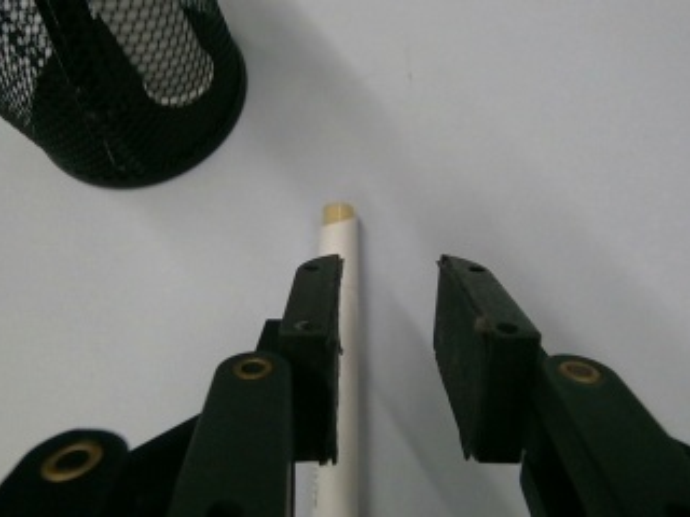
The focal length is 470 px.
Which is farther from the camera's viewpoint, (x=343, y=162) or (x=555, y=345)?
(x=343, y=162)

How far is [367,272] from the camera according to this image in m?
0.153

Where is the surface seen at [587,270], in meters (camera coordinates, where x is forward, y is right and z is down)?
(0.148, 0.077, 0.004)

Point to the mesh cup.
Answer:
[104, 89]

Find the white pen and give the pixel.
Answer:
(348, 356)

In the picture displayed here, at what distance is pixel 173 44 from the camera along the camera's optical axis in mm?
136

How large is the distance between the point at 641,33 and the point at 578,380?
0.557ft

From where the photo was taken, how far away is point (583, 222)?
0.154m

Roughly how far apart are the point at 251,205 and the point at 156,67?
5.2cm

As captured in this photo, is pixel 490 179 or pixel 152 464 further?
pixel 490 179

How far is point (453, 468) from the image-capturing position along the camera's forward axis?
0.434 ft

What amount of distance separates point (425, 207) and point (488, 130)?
0.126ft

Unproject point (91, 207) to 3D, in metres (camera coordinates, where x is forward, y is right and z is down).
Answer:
(0.168, -0.091, -0.018)

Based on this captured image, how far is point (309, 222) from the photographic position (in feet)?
0.526

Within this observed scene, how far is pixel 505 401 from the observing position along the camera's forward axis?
0.241 ft

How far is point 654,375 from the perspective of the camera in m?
0.137

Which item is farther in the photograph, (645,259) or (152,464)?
(645,259)

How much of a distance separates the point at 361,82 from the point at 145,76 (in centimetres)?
7.8

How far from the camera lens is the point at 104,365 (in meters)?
0.148
